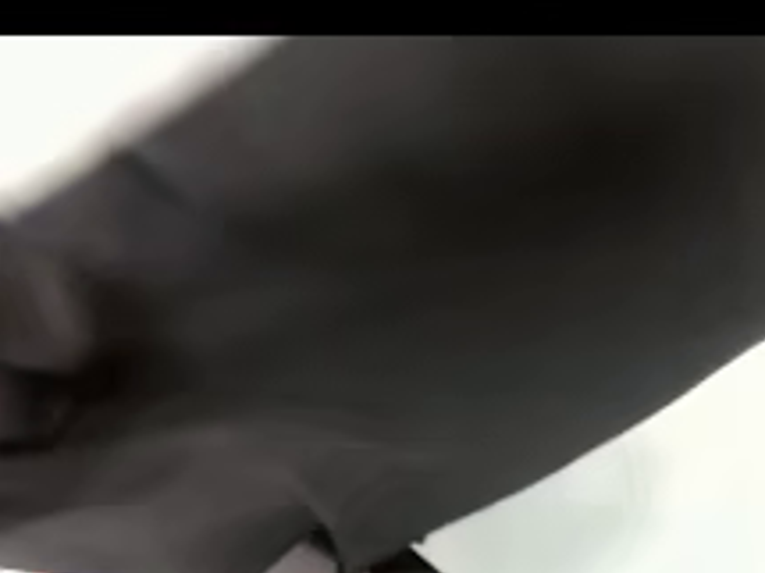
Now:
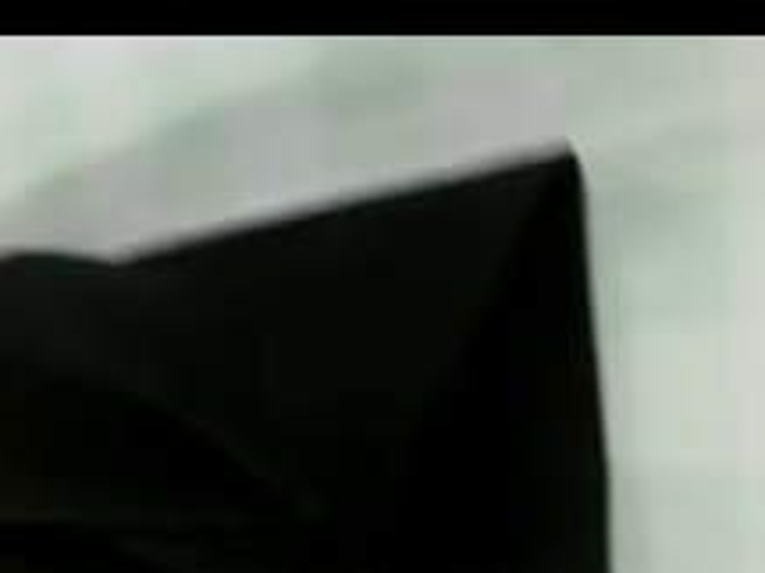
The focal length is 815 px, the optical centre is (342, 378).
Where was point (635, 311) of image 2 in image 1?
out of view
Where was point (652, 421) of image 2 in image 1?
out of view
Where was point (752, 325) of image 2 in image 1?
out of view
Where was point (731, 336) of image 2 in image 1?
out of view
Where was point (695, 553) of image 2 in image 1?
out of view
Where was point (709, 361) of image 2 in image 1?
out of view
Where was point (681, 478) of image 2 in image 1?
out of view
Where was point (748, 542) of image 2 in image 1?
out of view
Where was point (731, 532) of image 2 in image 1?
out of view
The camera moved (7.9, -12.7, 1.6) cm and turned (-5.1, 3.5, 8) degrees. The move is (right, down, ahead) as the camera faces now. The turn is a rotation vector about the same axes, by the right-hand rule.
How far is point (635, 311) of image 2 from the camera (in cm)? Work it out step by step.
In image 1: out of view, so can't triangulate
Depth ~ 23.1 cm
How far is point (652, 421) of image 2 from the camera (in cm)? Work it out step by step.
In image 1: out of view, so can't triangulate
Depth ~ 23.5 cm
